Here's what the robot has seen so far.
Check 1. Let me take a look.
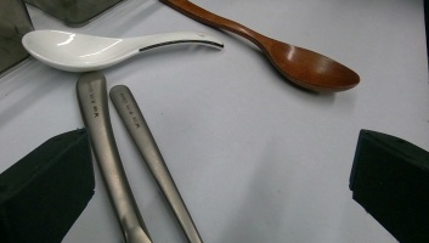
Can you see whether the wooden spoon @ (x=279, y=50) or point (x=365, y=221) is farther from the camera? the wooden spoon @ (x=279, y=50)
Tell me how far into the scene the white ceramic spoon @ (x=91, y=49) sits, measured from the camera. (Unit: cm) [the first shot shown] approximately 17.2 cm
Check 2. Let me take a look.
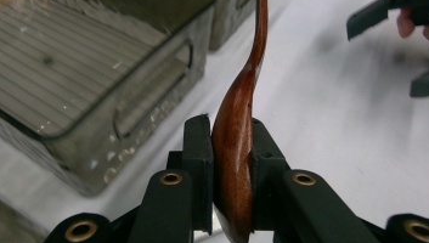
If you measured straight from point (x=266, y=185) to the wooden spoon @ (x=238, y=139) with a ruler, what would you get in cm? approximately 1.6 cm
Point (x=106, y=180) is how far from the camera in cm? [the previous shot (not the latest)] approximately 12.6 cm
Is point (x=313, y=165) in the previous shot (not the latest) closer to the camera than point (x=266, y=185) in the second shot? no
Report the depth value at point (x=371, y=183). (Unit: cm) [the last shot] approximately 20.7 cm
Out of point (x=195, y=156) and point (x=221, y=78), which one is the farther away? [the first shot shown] point (x=221, y=78)
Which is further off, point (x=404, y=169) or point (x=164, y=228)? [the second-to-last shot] point (x=164, y=228)
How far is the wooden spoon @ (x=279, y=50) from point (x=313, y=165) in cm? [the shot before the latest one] approximately 9.3 cm
